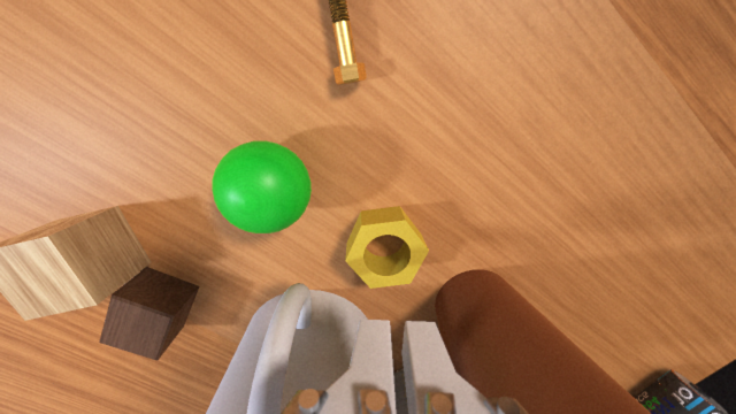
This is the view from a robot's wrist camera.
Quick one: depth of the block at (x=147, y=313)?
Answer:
14.6 centimetres from the camera.
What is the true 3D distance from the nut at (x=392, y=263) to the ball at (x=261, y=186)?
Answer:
Roughly 8.6 centimetres.
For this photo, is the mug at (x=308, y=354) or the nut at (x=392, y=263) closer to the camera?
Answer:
The mug is closer.
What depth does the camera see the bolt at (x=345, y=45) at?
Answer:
Depth: 12.0 centimetres.
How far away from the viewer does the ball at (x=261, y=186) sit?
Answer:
About 11.0 centimetres from the camera.
